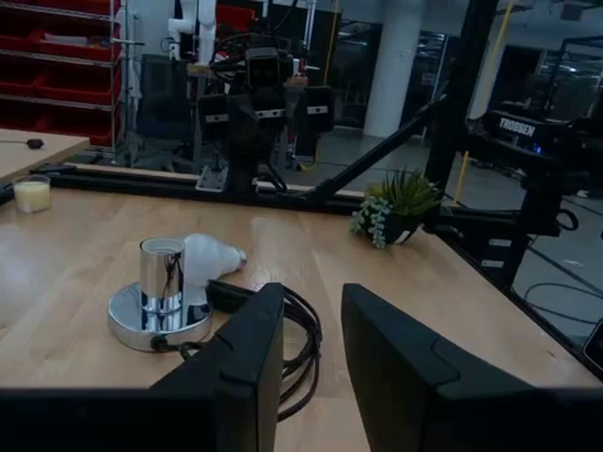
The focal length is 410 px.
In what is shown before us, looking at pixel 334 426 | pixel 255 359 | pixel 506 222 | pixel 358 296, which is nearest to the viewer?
pixel 255 359

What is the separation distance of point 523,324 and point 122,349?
1.512ft

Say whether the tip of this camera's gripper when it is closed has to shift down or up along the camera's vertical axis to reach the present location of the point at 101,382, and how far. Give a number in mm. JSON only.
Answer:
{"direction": "down", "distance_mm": 105}

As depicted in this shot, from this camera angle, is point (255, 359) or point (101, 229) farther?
point (101, 229)

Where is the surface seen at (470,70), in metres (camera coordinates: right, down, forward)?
(0.272, -0.251, 0.677)

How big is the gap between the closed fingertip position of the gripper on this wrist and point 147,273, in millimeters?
296

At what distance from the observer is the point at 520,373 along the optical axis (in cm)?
41.7

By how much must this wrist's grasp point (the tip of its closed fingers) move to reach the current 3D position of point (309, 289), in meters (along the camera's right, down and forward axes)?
(0.007, 0.058, 0.392)

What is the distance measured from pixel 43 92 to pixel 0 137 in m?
1.55

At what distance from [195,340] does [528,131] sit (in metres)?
0.77

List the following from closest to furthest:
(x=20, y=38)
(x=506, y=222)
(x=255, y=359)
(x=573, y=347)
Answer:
(x=255, y=359)
(x=573, y=347)
(x=506, y=222)
(x=20, y=38)

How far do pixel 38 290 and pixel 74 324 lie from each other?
71 mm

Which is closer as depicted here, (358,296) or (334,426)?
(358,296)

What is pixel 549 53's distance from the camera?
3.94m

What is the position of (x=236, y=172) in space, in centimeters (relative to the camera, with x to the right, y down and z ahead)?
(-11.8, -9.7, 73.4)

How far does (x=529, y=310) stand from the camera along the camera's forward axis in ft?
1.78

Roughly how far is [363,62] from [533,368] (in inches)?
143.36

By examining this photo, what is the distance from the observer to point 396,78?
369.8 cm

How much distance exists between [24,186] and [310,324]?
17.86 inches

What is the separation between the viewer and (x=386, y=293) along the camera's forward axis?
52.8 centimetres

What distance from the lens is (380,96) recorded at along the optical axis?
373.1cm

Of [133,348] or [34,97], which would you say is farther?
[34,97]

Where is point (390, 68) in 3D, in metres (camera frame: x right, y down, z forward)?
(0.779, -1.399, 3.676)

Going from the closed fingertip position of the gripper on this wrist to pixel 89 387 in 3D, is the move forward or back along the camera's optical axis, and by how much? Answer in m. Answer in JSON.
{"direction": "forward", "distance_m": 0.195}

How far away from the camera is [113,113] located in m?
2.29

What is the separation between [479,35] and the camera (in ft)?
2.17

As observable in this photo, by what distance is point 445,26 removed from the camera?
3746 millimetres
